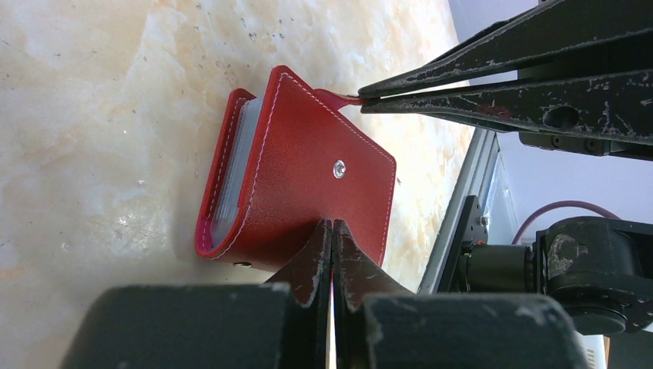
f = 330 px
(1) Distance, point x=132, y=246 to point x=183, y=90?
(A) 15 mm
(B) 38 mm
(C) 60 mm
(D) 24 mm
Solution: (C) 60 mm
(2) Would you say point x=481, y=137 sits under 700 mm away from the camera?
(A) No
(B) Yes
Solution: (B) Yes
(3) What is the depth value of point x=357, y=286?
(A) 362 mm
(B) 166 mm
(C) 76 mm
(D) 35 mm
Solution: (C) 76 mm
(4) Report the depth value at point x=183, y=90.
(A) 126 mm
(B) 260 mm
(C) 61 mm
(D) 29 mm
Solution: (A) 126 mm
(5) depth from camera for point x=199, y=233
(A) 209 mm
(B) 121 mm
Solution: (B) 121 mm
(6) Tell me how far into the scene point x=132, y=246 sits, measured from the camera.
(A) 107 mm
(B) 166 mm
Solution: (A) 107 mm
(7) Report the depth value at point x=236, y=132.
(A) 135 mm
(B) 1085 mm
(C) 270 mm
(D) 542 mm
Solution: (A) 135 mm
